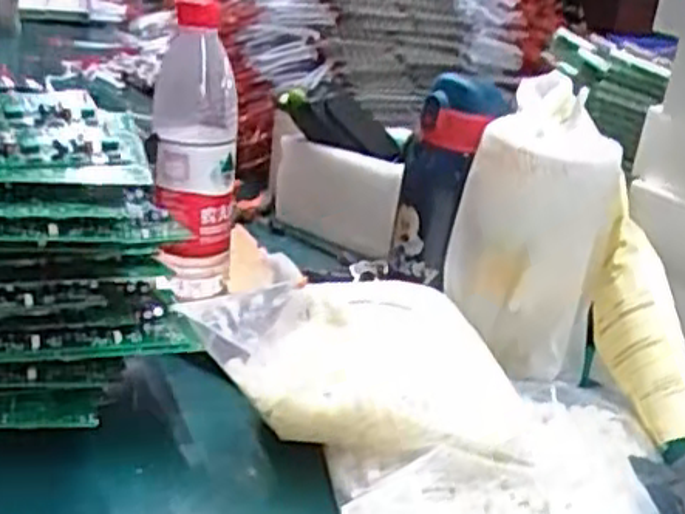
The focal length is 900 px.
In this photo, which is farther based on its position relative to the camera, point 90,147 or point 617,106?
point 617,106

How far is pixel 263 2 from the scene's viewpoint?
45.59 inches

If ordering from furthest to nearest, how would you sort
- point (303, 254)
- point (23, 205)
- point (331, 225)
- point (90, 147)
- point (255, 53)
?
1. point (255, 53)
2. point (331, 225)
3. point (303, 254)
4. point (90, 147)
5. point (23, 205)

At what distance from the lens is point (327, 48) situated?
1184 mm

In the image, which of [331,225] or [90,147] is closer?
[90,147]

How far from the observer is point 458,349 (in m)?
0.56

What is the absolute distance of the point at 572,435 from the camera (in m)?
0.61

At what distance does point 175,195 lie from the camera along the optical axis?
28.39 inches

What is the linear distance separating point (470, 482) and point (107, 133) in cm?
32.7

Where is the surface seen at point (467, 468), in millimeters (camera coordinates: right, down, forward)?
(68, 115, 488)

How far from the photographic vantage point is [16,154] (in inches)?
21.25

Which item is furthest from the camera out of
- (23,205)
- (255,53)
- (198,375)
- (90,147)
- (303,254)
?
(255,53)

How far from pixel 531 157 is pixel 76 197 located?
0.29 meters

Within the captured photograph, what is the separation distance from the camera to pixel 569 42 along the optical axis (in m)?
1.17

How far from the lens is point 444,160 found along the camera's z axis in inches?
27.12

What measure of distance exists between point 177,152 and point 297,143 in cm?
29.4

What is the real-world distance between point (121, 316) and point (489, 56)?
0.73 metres

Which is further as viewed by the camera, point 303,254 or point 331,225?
point 331,225

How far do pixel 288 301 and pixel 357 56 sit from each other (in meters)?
0.60

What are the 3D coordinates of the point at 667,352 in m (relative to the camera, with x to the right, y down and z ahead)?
(0.213, 0.062, 0.582)

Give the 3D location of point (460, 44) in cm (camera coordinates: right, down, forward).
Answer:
(14.7, -26.7, 112.1)

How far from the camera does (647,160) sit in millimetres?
659

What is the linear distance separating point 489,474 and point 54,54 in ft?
6.19
